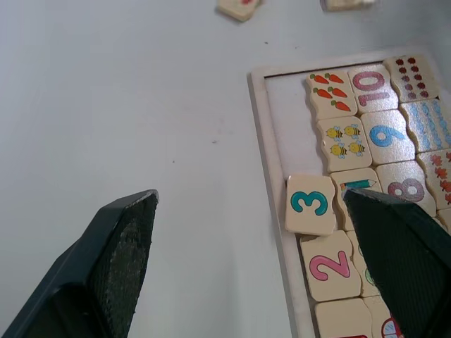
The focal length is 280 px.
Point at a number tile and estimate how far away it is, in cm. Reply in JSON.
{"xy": [390, 144], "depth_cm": 17.7}
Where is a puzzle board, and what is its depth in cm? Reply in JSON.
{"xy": [289, 135], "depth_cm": 18.6}
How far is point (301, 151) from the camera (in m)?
0.182
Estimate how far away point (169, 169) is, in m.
0.185
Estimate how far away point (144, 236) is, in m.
0.088
